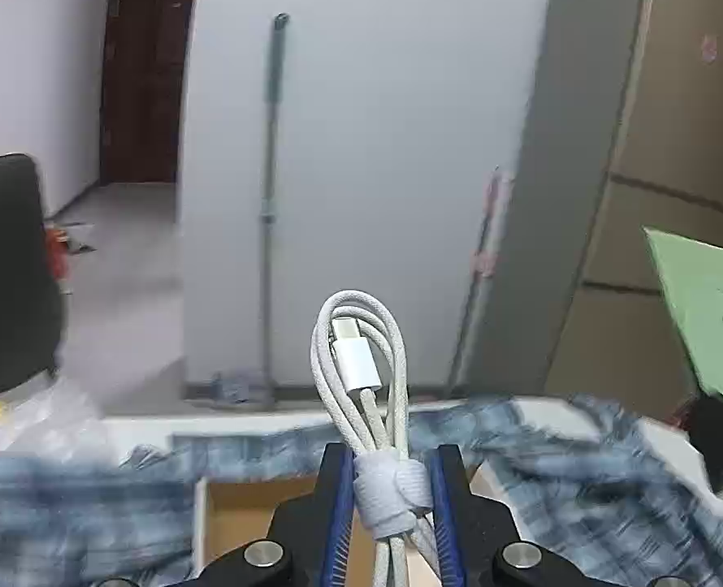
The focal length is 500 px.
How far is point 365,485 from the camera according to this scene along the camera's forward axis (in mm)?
113

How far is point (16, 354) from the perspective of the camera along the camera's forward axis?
2.949ft

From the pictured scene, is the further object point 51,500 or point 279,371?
point 279,371

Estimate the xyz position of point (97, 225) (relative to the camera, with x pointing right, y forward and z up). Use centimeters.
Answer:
(-176.1, 297.8, 47.7)

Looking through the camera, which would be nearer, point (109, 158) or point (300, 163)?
point (300, 163)

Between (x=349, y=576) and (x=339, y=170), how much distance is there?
115.7cm

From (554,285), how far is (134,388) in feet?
4.654

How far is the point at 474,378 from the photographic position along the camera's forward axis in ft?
5.402

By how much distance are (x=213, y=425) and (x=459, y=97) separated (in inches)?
45.25

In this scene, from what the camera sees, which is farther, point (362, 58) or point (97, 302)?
point (97, 302)

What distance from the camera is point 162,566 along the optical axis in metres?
0.313

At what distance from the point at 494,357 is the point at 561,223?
51.8 centimetres

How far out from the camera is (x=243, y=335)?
1530mm

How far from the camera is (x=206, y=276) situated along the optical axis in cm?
142.6

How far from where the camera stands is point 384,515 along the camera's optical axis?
0.351ft

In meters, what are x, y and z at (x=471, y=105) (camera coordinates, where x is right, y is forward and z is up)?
(0.302, 1.314, 0.532)

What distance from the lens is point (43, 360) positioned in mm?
990
